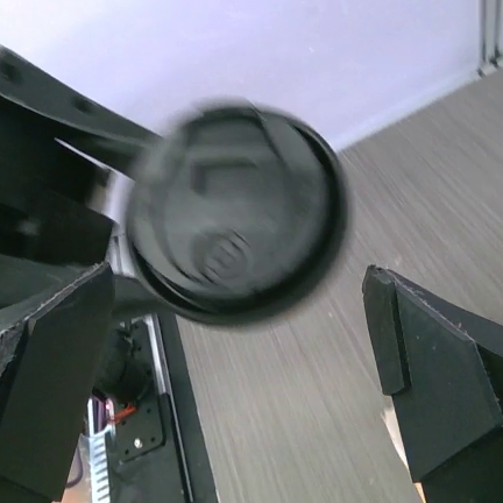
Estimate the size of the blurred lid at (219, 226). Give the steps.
Physical span: about 8.1 cm
Opposite edges: (151, 286), (321, 138)
Span in pixels = sqrt((321 - 151)^2 + (286 - 138)^2) = 225 px
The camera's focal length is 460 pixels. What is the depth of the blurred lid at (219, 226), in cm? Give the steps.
Distance from the camera = focal length * physical span / span in pixels = 460 * 8.1 / 225 = 16.6 cm
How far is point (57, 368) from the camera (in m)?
0.108
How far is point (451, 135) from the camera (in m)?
0.719
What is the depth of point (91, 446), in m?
0.636
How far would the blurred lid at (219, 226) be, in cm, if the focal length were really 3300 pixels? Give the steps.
Distance from the camera = focal length * physical span / span in pixels = 3300 * 8.1 / 225 = 118.8 cm
